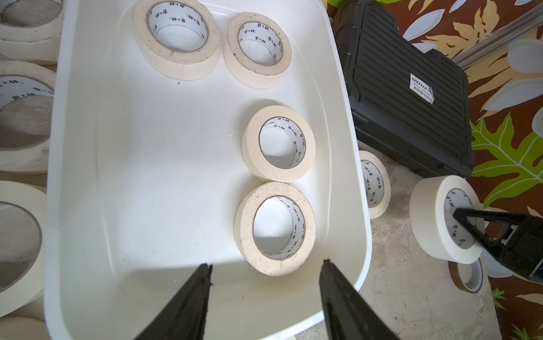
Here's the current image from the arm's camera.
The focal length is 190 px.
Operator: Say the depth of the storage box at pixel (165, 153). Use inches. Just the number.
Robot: 10.5
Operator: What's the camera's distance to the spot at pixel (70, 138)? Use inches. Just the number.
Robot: 6.6
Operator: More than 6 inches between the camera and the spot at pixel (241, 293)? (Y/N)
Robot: Y
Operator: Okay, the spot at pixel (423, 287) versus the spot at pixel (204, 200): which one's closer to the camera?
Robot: spot at pixel (204, 200)
